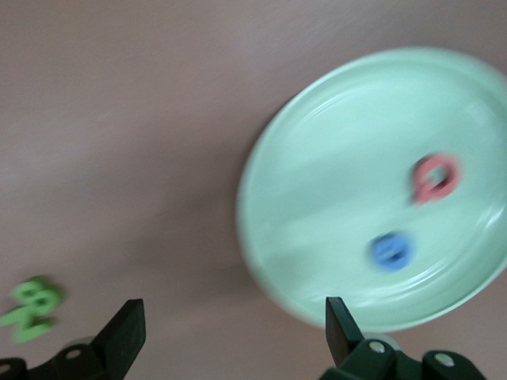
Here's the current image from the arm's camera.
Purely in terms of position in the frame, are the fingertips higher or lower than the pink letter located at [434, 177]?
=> The fingertips are lower in the frame.
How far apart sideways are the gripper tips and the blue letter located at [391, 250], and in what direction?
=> To be in line with the blue letter located at [391, 250], the fingertips should slide 116 mm to the right.
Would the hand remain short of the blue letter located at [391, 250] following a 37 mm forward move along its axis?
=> Yep
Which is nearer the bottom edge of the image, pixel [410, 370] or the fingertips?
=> Pixel [410, 370] is nearer the bottom of the image than the fingertips.
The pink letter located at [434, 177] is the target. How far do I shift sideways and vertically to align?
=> Depth aside, aligning with the pink letter located at [434, 177] needs a move of 141 mm to the right and 63 mm up.
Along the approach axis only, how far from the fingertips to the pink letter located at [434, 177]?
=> Along the gripper's pointing direction, the pink letter located at [434, 177] lies ahead of the fingertips by 62 mm.
